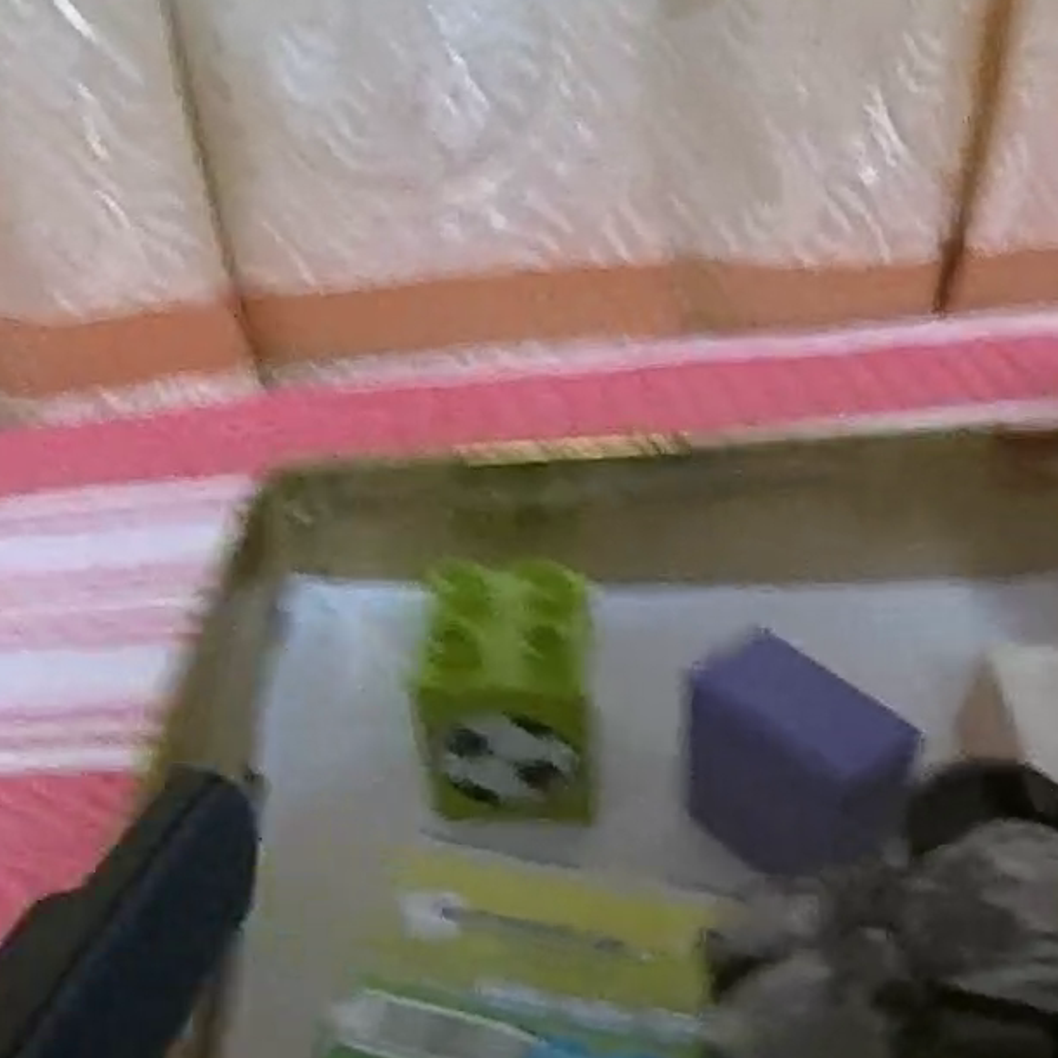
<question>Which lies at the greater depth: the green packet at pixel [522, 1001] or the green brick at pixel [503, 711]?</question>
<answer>The green brick.</answer>
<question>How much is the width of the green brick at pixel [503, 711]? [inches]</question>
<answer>1.2 in.</answer>
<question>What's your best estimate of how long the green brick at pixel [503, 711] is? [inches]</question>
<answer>1.9 in.</answer>
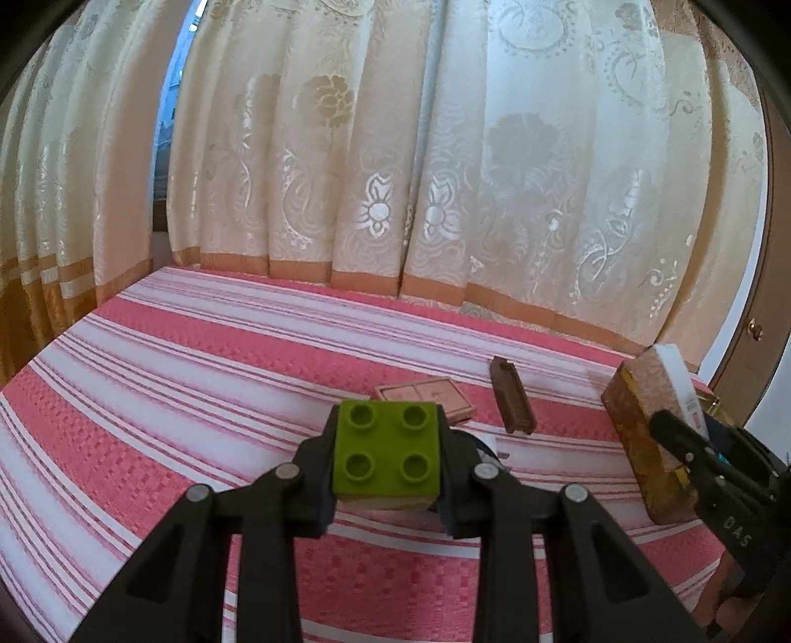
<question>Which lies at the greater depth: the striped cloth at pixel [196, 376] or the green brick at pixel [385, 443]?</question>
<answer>The striped cloth.</answer>
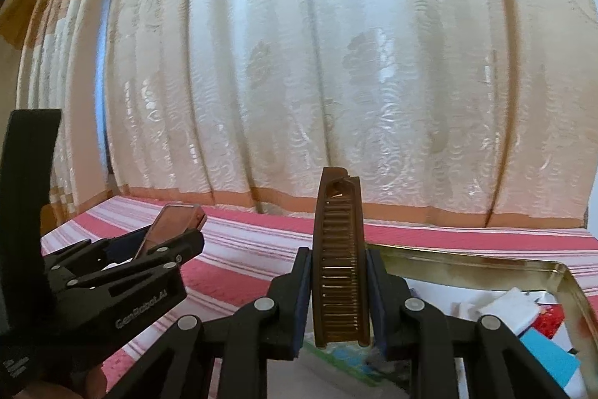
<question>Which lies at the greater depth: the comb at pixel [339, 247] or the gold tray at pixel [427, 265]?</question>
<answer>The gold tray.</answer>
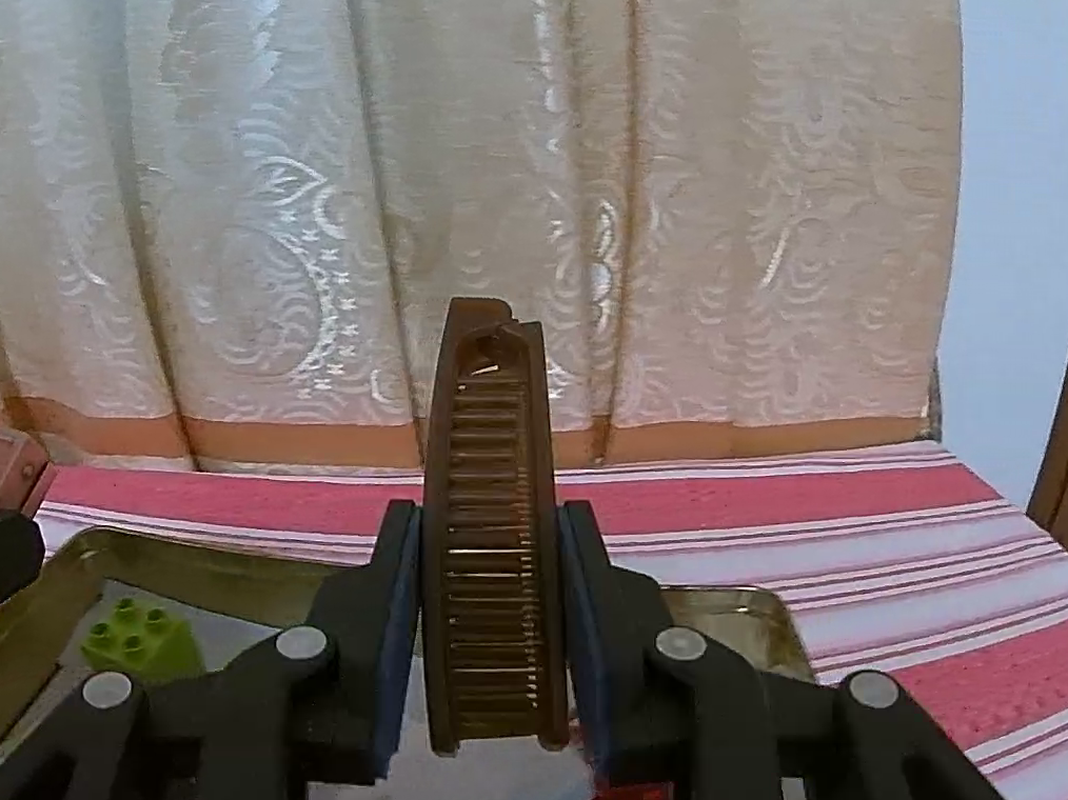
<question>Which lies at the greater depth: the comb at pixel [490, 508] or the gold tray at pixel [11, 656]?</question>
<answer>The gold tray.</answer>
